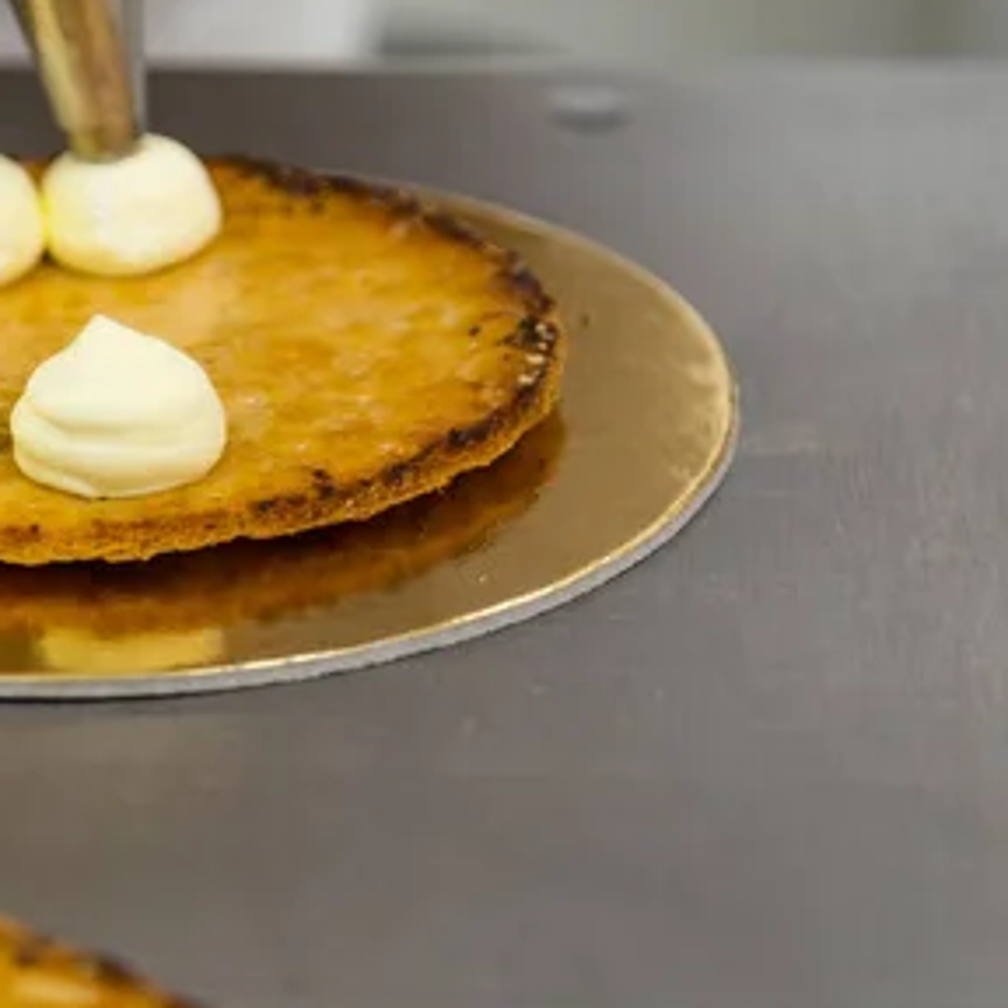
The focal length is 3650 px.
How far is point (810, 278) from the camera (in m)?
0.686
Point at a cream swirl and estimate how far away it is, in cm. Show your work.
Location: (117, 418)
Endpoints: (12, 418), (225, 414)
Apparent span = √((225 - 12)² + (418 - 414)²) = 213 px
Physical span ≈ 3.4 cm
Distance = focal length × physical span / apparent span = 3650 × 3.4 / 213 = 58.3 cm
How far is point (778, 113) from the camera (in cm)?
77.6
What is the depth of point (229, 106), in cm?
80.8
